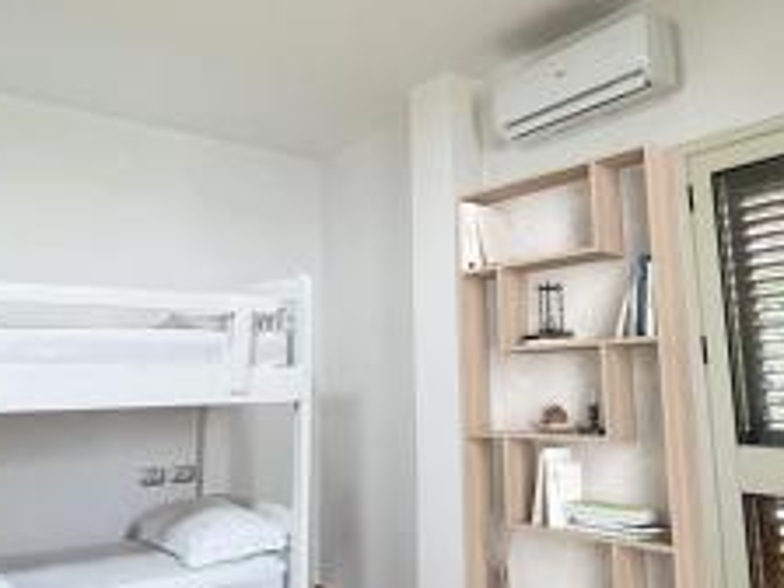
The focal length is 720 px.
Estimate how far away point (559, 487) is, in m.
2.60
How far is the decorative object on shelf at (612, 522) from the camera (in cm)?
237.7
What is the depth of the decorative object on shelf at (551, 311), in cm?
282.2
